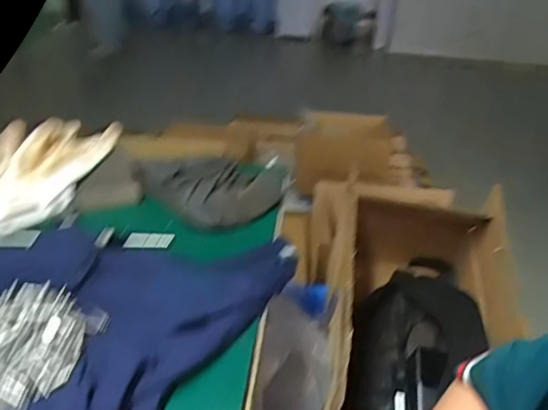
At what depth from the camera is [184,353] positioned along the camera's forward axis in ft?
1.211

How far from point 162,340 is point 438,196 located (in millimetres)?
796

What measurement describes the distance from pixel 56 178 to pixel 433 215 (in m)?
0.468

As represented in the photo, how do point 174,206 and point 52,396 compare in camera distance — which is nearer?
point 52,396

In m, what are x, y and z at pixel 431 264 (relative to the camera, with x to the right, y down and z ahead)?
(0.249, 0.095, 0.791)

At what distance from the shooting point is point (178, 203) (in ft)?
1.792

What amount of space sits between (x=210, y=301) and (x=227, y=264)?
0.056m

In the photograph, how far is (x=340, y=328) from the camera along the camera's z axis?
52.7 cm

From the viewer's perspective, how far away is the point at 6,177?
0.539 metres

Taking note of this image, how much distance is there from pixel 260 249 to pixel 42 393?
223 millimetres

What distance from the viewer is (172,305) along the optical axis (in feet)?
1.326

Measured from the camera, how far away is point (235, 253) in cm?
48.8

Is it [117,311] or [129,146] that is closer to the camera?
[117,311]

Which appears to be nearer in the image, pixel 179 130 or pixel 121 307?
pixel 121 307

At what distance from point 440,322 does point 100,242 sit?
0.490m

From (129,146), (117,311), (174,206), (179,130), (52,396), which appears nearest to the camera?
(52,396)

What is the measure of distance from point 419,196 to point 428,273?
0.264 meters

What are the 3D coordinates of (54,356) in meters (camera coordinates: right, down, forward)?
(-0.153, 0.107, 0.363)

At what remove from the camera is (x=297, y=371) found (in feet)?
1.996

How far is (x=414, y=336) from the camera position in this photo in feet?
2.410

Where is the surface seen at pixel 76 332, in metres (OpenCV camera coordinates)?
(-0.148, 0.096, 0.390)

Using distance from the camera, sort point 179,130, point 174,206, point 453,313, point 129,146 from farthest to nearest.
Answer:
point 179,130, point 129,146, point 453,313, point 174,206

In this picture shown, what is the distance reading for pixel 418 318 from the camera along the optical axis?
725 mm
